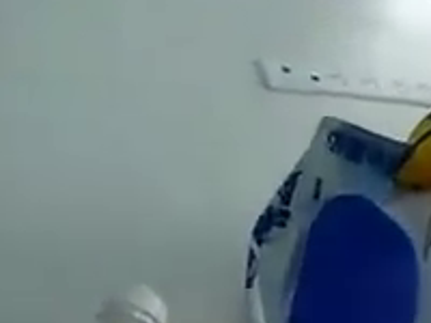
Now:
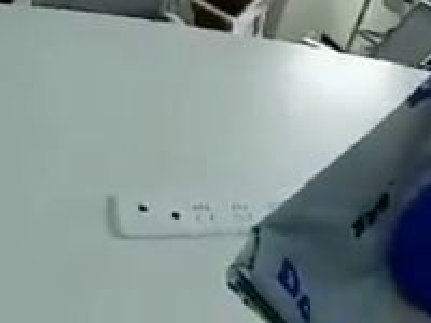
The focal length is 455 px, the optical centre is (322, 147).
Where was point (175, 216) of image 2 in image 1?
[315, 78]
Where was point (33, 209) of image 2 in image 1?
[186, 64]
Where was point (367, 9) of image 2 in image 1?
out of view
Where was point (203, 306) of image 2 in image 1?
hidden
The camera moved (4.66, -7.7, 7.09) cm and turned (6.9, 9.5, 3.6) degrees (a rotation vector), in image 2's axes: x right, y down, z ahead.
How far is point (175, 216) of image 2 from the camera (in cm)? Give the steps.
Match in image 1: (315, 78)
Lens distortion: too large to triangulate
Depth ≈ 41.3 cm
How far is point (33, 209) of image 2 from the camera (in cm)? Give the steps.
Match in image 1: (186, 64)
Lens distortion: too large to triangulate
Depth ≈ 34.3 cm
